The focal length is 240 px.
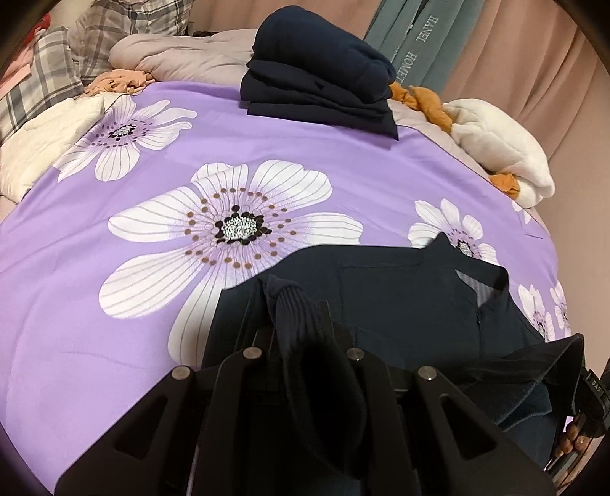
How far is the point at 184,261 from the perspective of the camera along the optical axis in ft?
0.587

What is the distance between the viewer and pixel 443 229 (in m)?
0.325

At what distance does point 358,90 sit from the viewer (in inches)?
13.66

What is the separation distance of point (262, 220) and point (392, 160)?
0.308 m

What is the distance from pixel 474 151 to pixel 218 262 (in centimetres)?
72.4

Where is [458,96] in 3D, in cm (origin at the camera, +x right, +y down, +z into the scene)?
(76.7, -77.0, 79.3)

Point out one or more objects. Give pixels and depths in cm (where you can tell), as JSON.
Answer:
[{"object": "navy garment", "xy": [400, 305], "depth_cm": 20.3}, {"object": "white plush toy", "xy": [500, 156]}, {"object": "purple floral bedspread", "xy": [114, 286], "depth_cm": 14.2}]

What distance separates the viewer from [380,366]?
7.1 cm

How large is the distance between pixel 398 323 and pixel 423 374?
0.444 ft

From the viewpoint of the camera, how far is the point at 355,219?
0.891ft

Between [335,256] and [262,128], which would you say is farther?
[262,128]

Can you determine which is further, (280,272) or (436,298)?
(436,298)

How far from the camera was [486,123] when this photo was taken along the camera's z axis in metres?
0.444

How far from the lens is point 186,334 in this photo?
0.480ft

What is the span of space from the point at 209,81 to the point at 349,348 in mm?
525

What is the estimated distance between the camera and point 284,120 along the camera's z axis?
1.182 feet

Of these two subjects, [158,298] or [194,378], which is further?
[158,298]

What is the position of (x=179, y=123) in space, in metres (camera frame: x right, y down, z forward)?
(-0.197, -0.200, 0.291)
